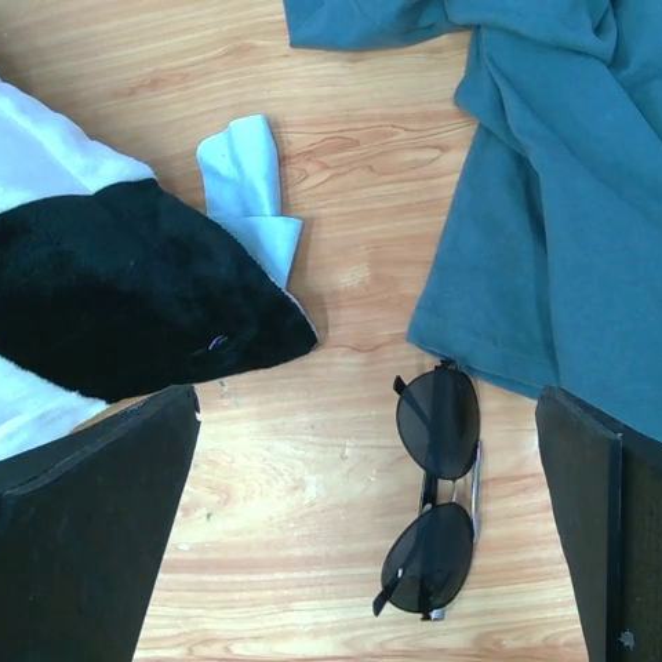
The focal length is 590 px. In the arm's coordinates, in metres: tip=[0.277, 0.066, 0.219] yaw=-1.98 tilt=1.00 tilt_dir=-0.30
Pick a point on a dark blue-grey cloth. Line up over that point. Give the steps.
Dark blue-grey cloth: at (639, 283)
Going straight down, the gripper lands at: (437, 403)
Gap right in the picture ~ 0.102 m
Gap up in the picture ~ 0.058 m
Picture right, in the arm's axes = (cos(yaw), sin(yaw)) = (cos(-1.98), sin(-1.98)) = (-0.398, -0.917)
Picture up, in the arm's axes = (-sin(yaw), cos(yaw)) = (0.917, -0.398)
Move = gap right * picture right + gap up * picture up = 0.102 * (-0.398, -0.917) + 0.058 * (0.917, -0.398) = (0.013, -0.117) m
Target = tip + move = (0.277, 0.066) + (0.013, -0.117) = (0.290, -0.051) m
Distance to move = sqrt(0.013**2 + (-0.117)**2) = 0.118 m
Lined up to begin with (within 0.02 m)? 0.118 >= 0.02, so no
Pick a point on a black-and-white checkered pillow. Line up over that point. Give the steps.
Black-and-white checkered pillow: at (29, 293)
Going straight down, the gripper lands at: (437, 403)
Gap right in the picture ~ -0.181 m
Gap up in the picture ~ 0.051 m
Picture right, in the arm's axes = (cos(yaw), sin(yaw)) = (cos(-1.98), sin(-1.98)) = (-0.398, -0.917)
Picture up, in the arm's axes = (-sin(yaw), cos(yaw)) = (0.917, -0.398)
Move = gap right * picture right + gap up * picture up = -0.181 * (-0.398, -0.917) + 0.051 * (0.917, -0.398) = (0.119, 0.146) m
Target = tip + move = (0.277, 0.066) + (0.119, 0.146) = (0.396, 0.212) m
Distance to move = sqrt(0.119**2 + 0.146**2) = 0.188 m
Lined up to begin with (within 0.02 m)? 0.188 >= 0.02, so no
